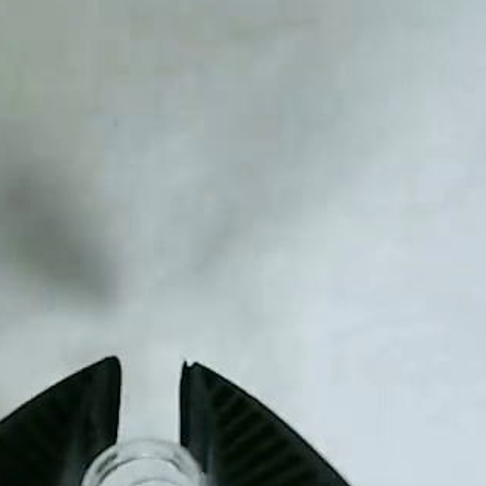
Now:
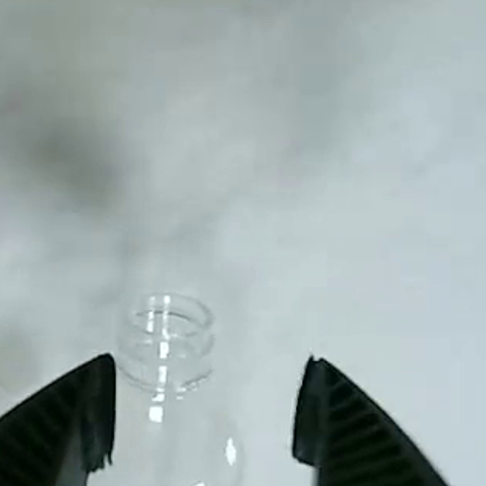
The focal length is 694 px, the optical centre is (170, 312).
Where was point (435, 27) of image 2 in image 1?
[450, 49]
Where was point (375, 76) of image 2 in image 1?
[383, 104]
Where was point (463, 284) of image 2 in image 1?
[475, 326]
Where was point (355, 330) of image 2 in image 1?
[358, 378]
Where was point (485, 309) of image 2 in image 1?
out of view
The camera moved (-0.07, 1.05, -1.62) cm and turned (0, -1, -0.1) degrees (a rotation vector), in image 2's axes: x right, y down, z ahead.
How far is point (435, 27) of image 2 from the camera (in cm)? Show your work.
In image 1: (450, 49)
Lens distortion: small
With the camera's turn undone = (450, 49) rotated by (0, 1, 0.1) degrees = (465, 48)
Shift in x = 465 − 435 = 30 px
Pixels from centre = 465 − 170 = 295 px
Depth = (focal length × move right − pixels from centre × move ahead) ÷ shift = (694 × (-0.07) − 295 × (-1.62)) ÷ 30 = (-48.58 − (-477.9)) ÷ 30 = 429.32 ÷ 30 = 14.3 cm
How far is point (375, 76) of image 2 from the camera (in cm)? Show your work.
In image 1: (383, 104)
Lens distortion: small
With the camera's turn undone = (383, 104) rotated by (0, 1, 0.1) degrees = (397, 103)
Shift in y = 103 − 76 = 27 px
Pixels from centre = 103 − 312 = -209 px
Depth = (focal length × move down − pixels from centre × move ahead) ÷ shift = (694 × 1.05 − (-209) × (-1.62)) ÷ 27 = (728.7 − 338.58) ÷ 27 = 390.12 ÷ 27 = 14.4 cm
